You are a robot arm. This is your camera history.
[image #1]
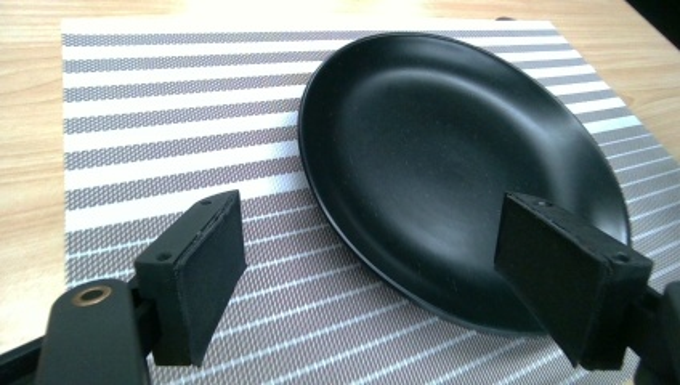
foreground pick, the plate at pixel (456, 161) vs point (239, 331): point (239, 331)
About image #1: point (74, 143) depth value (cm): 17.9
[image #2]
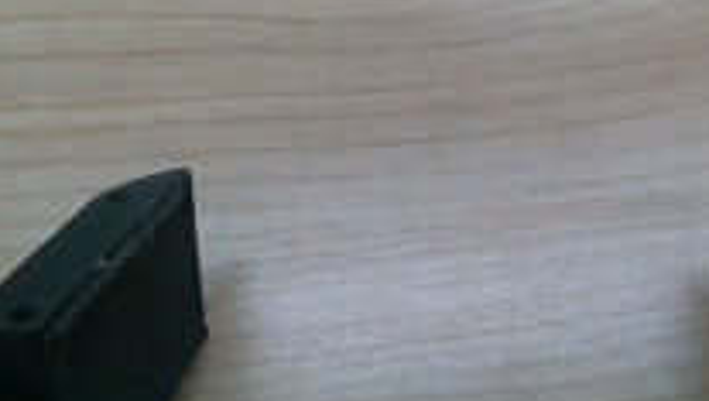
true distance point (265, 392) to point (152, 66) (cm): 5.9
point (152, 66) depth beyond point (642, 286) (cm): 2.4
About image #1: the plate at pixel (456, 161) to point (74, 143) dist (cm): 22.3
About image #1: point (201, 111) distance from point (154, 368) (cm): 14.0
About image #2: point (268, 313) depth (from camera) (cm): 10.8
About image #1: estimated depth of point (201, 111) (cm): 20.9
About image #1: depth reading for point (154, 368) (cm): 13.0
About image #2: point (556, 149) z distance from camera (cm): 11.6
